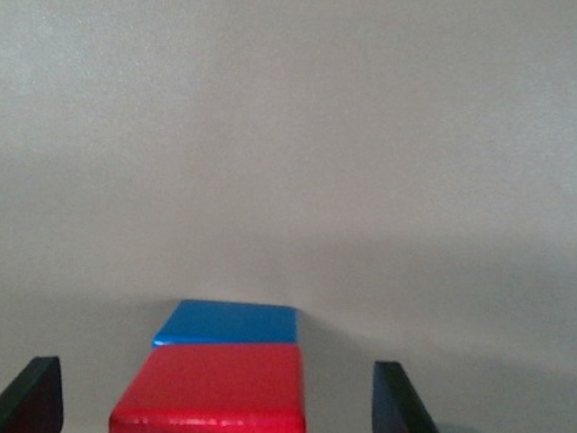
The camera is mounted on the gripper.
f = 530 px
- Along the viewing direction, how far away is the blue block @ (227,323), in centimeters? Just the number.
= 21
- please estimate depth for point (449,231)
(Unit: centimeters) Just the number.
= 23
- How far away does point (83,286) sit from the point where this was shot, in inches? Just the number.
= 9
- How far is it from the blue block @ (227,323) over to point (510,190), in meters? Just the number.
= 0.13
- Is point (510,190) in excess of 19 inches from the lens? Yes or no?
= no
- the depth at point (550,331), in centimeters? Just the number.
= 23
